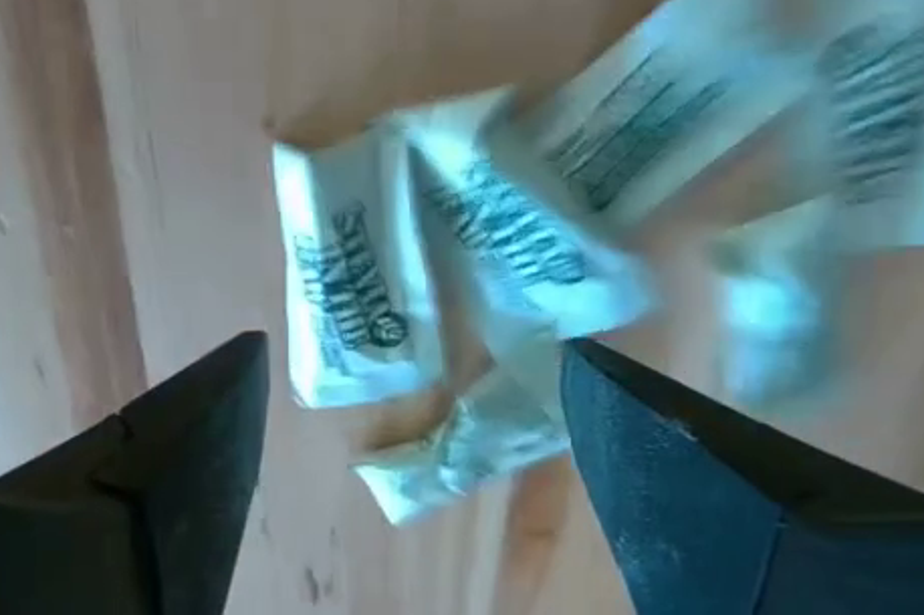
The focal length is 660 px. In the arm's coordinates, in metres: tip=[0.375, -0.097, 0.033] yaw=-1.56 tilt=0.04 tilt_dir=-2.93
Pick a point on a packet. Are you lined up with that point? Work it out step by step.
Packet: at (358, 285)
Where the gripper would land: (414, 295)
Offset right in the picture ≈ -0.012 m
Offset up in the picture ≈ 0.003 m
Picture right, in the arm's axes = (cos(yaw), sin(yaw)) = (cos(-1.56), sin(-1.56)) = (0.011, -1.000)
Picture up, in the arm's axes = (-sin(yaw), cos(yaw)) = (1.000, 0.011)
Move = offset right * picture right + offset up * picture up = -0.012 * (0.011, -1.000) + 0.003 * (1.000, 0.011) = (0.003, 0.012) m
Target = tip + move = (0.375, -0.097) + (0.003, 0.012) = (0.378, -0.085) m
Distance to move = sqrt(0.003^2 + 0.012^2) = 0.012 m
Lined up (within 0.02 m)? 0.012 < 0.02, so yes
